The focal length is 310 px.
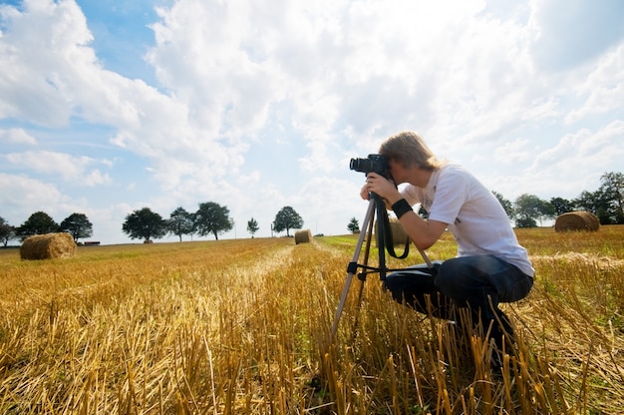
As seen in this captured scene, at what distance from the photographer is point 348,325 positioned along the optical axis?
301 centimetres

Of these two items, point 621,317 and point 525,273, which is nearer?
point 525,273

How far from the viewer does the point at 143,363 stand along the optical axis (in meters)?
2.18

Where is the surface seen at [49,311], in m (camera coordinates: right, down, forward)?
(-2.83, 1.12, 3.39)

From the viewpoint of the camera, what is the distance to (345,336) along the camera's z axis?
290 cm

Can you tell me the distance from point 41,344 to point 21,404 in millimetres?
746

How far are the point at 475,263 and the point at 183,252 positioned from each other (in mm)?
22819

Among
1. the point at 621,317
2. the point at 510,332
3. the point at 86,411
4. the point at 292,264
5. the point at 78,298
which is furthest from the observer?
the point at 292,264

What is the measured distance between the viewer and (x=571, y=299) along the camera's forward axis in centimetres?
376

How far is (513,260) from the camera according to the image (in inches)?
101

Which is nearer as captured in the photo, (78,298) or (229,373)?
(229,373)

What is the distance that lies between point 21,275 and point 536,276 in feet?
44.1

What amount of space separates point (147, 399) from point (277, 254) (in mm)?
14318

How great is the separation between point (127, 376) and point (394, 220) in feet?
66.6

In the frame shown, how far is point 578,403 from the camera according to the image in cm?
148

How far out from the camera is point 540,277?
514cm

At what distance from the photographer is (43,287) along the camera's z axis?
6.27 m

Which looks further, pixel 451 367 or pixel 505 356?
pixel 451 367

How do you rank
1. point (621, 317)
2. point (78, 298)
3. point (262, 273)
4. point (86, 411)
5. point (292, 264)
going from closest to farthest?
point (86, 411) → point (621, 317) → point (78, 298) → point (262, 273) → point (292, 264)

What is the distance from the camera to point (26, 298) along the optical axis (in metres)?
4.26

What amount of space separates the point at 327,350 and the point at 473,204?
171 centimetres

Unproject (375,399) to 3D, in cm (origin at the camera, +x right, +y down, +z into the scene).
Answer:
(39, 118, 193)

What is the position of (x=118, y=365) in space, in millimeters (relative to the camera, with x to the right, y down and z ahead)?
(-1378, 1123, 2234)
